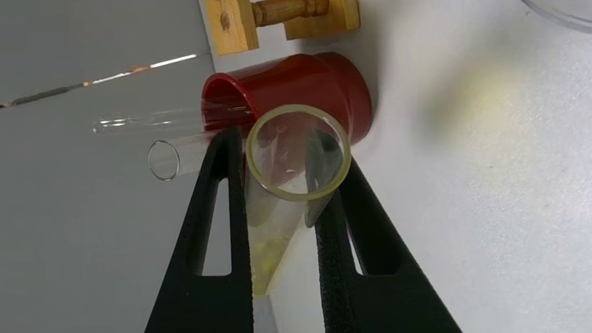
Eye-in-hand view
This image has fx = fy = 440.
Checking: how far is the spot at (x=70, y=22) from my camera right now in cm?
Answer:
36.8 centimeters
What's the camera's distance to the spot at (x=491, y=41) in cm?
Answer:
22.2 centimeters
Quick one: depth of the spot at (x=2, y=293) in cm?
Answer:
37.3 centimeters
